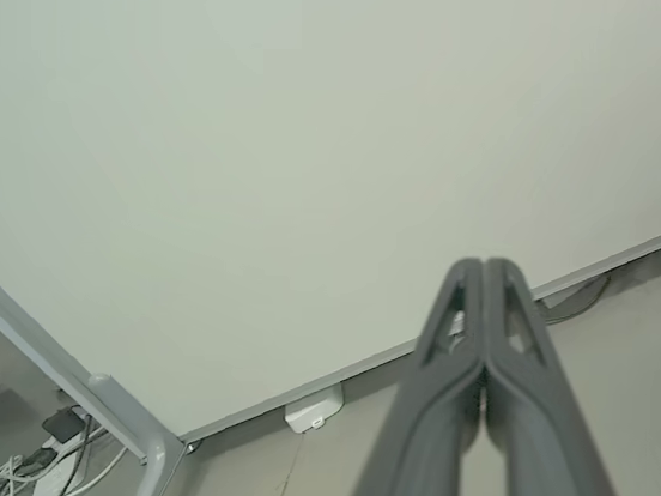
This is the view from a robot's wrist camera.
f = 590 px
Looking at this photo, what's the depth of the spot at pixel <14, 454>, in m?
1.737 metres

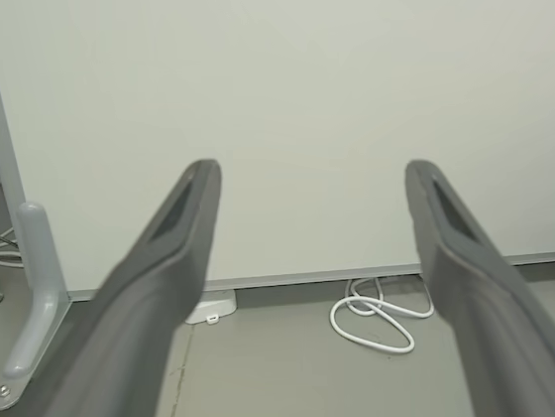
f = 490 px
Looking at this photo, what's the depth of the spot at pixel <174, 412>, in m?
0.732 metres

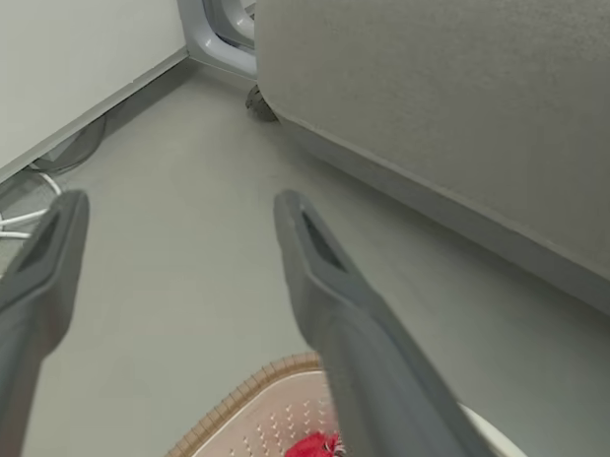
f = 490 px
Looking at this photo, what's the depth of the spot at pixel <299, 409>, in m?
0.379 metres

